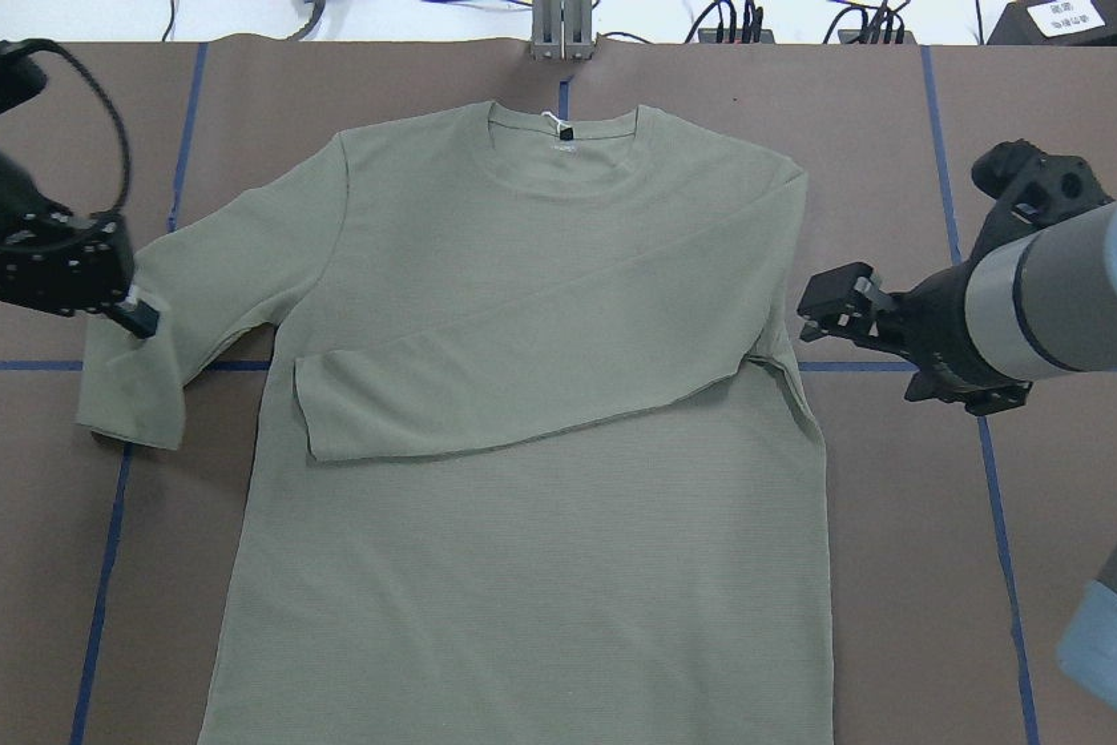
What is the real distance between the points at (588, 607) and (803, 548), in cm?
20.0
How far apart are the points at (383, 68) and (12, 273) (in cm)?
54.5
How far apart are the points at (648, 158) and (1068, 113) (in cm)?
46.9
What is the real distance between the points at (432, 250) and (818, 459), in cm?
43.3
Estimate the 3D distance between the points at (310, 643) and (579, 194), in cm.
52.0
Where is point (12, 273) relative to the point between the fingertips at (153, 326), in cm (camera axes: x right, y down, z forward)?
-5.3, -2.1, -8.5
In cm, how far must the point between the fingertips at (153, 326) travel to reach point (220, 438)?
18.8
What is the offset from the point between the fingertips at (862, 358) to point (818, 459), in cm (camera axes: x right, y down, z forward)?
1.4, 7.0, 18.3
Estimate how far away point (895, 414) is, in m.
0.888
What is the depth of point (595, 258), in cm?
93.8
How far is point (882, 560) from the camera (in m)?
0.832
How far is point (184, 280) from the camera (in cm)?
92.6
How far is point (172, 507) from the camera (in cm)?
84.3
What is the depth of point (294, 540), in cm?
83.0
